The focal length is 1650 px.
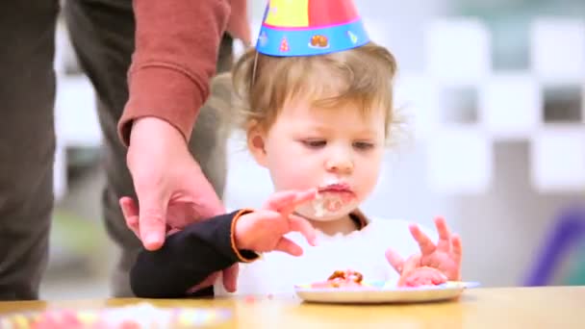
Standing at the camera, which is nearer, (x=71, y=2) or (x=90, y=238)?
(x=71, y=2)

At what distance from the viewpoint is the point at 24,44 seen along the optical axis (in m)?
2.62

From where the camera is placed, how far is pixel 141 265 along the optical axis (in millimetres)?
2047

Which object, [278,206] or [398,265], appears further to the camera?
[398,265]

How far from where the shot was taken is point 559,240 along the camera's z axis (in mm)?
4797

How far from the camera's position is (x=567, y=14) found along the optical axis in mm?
4719

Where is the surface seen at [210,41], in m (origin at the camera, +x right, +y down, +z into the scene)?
(-0.11, -0.16, 2.11)

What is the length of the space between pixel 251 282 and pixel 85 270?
238 cm

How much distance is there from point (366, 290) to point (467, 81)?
2987 millimetres

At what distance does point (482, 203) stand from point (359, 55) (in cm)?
235

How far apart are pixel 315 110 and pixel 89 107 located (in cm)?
234

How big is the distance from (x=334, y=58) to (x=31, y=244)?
0.80 m

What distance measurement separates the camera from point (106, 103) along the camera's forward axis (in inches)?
111

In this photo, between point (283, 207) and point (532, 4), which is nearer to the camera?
point (283, 207)

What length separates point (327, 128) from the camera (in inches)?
86.5

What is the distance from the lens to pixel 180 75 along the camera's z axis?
6.60ft

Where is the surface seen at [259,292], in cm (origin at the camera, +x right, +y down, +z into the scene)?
(-5, 18, 234)

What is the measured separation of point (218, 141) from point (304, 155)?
1.84 ft

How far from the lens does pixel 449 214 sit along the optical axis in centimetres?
451

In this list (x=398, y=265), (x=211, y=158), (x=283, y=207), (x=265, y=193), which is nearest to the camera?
(x=283, y=207)

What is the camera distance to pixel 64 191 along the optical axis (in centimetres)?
462

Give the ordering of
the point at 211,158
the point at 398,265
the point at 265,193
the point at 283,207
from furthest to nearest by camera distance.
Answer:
the point at 265,193, the point at 211,158, the point at 398,265, the point at 283,207

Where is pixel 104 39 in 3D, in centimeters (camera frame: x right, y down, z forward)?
(-31, -20, 270)
